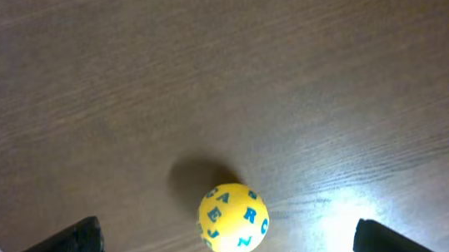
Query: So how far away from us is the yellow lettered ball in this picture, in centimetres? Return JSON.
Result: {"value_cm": 22.7}
